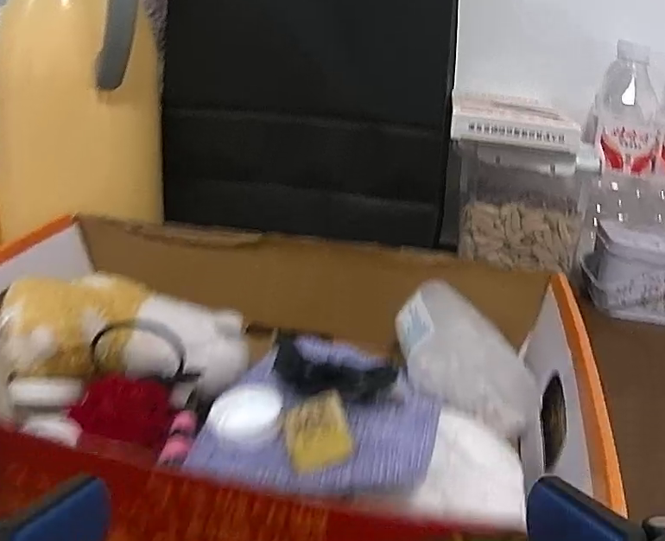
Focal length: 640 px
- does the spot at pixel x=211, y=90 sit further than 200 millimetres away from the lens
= yes
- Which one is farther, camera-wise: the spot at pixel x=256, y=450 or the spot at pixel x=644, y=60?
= spot at pixel x=644, y=60
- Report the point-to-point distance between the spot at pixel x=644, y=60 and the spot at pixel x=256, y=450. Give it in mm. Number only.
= 499
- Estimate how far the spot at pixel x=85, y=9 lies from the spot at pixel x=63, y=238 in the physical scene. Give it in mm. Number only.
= 166
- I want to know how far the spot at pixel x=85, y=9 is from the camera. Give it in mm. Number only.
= 408
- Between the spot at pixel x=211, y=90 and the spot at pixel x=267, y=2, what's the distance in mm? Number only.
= 93
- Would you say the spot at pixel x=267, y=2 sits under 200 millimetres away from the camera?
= no
